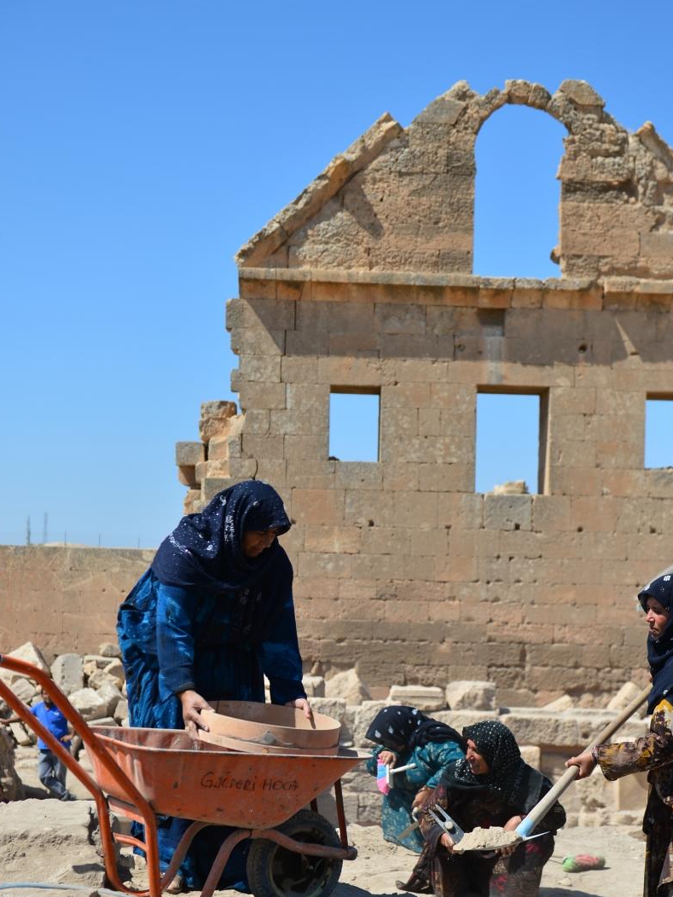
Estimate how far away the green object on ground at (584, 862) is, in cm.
693.0
